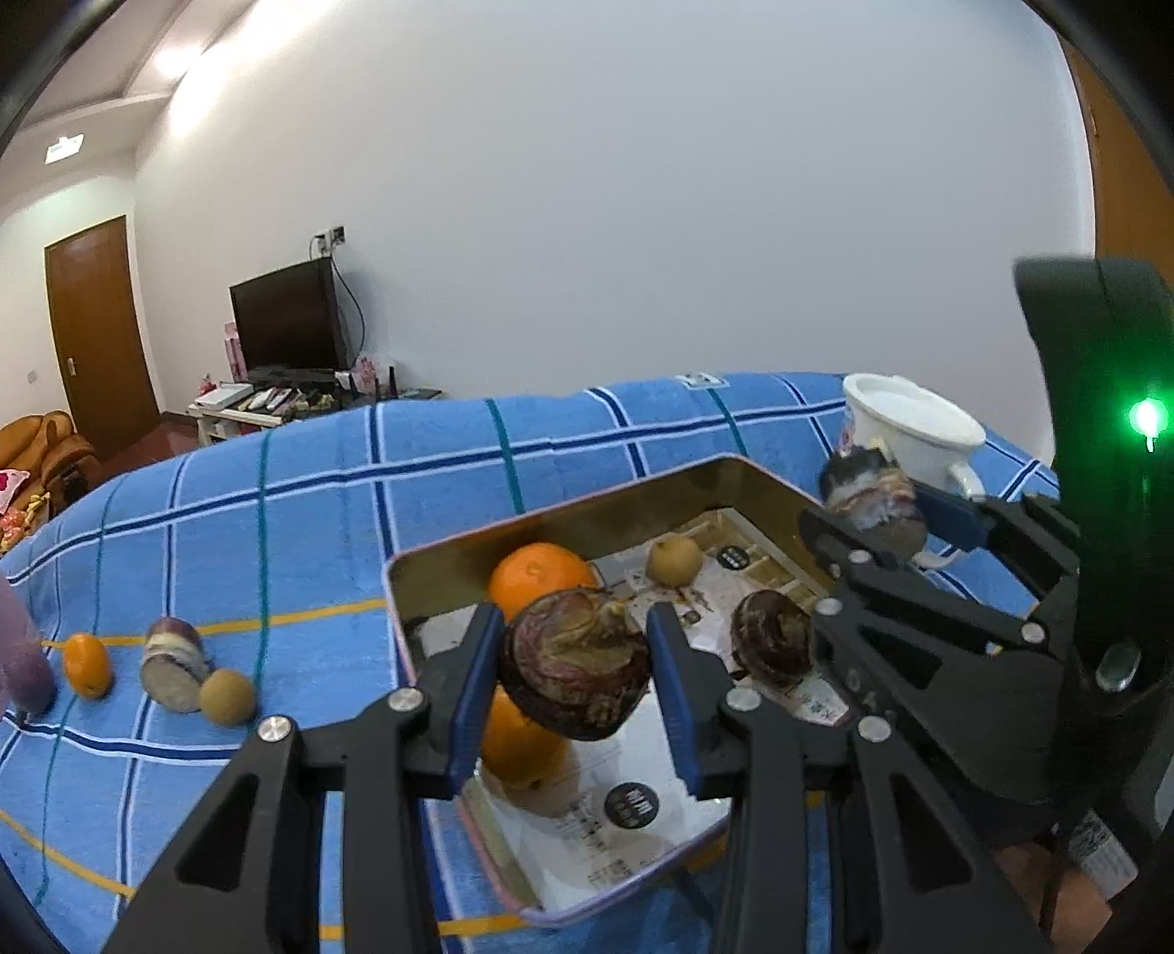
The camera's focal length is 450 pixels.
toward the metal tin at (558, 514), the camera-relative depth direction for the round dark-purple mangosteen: farther
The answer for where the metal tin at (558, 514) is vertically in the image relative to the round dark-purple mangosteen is up.
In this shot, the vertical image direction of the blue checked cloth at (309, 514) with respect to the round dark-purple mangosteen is up.
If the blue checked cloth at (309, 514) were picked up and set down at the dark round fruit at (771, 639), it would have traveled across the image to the right.
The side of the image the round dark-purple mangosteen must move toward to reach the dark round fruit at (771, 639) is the right.
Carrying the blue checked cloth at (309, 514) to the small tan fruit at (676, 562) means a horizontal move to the right in the frame.
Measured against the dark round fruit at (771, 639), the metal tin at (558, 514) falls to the left in the image.
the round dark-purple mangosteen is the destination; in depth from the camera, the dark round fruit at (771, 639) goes closer
